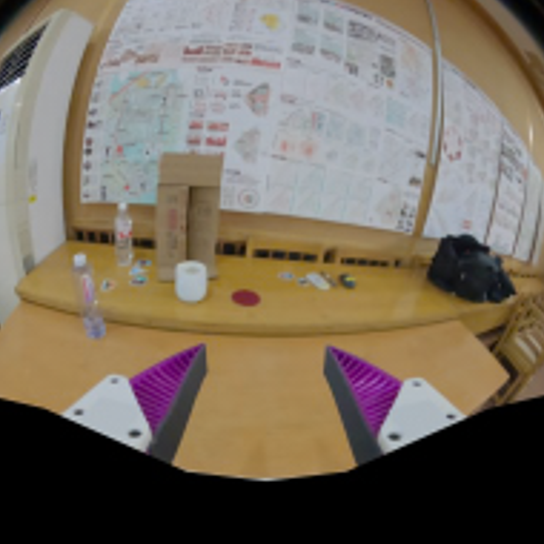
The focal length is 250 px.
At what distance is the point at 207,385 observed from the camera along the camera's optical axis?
51.8 cm

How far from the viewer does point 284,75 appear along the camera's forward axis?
77.9cm

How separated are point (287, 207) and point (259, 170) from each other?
0.201 meters

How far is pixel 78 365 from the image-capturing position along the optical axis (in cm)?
43.8

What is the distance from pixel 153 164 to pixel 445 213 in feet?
5.108

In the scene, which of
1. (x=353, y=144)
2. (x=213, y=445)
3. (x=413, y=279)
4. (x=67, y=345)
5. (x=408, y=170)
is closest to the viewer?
(x=213, y=445)

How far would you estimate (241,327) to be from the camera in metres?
0.681

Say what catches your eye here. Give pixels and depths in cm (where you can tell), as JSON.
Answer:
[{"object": "white air-conditioner cabinet", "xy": [27, 136]}, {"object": "black bag", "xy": [470, 270], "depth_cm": 92.9}, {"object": "brown cardboard box", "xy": [190, 204], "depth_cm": 82.7}, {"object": "long wooden table", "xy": [319, 302], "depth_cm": 83.6}, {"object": "clear plastic bottle", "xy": [90, 299]}, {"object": "white cup", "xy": [193, 282], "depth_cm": 66.9}]

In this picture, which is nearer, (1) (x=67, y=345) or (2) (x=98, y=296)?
(1) (x=67, y=345)

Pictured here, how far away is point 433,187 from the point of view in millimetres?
1107

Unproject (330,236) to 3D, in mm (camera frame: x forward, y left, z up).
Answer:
(1150, -277, 166)

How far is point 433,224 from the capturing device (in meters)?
1.217

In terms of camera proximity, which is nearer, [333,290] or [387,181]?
[333,290]

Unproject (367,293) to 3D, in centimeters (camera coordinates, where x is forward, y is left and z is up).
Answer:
(94.7, -38.1, -8.9)

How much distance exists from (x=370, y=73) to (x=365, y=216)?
71.0 cm

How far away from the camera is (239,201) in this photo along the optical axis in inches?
39.00

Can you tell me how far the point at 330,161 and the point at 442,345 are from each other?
2.889 feet

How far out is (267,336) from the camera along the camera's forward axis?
70.9 centimetres
